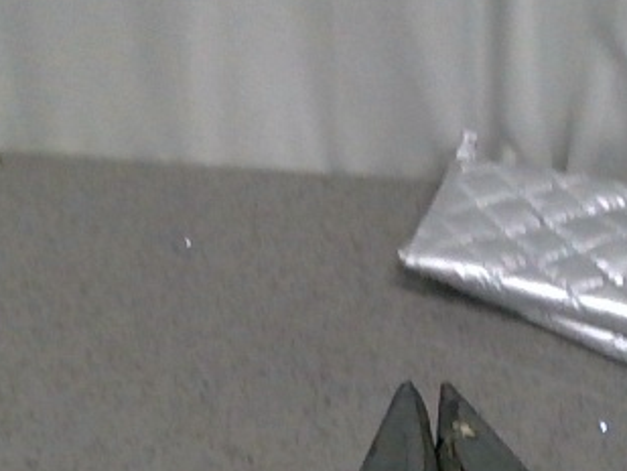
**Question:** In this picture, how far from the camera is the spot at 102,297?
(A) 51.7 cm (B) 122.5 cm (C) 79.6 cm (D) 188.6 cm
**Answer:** (A) 51.7 cm

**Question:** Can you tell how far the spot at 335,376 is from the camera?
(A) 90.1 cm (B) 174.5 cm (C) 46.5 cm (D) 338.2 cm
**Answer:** (C) 46.5 cm

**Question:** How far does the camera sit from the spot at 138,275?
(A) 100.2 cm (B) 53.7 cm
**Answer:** (B) 53.7 cm

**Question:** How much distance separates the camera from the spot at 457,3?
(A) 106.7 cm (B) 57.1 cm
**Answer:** (B) 57.1 cm

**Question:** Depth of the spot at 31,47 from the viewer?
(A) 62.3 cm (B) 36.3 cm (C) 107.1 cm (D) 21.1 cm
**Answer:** (A) 62.3 cm

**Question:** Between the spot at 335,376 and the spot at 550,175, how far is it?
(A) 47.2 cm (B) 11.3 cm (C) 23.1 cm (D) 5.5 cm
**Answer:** (C) 23.1 cm

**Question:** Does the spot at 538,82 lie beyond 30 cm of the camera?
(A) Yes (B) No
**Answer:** (A) Yes

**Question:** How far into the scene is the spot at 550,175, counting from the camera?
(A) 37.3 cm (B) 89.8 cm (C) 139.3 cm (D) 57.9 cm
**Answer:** (D) 57.9 cm

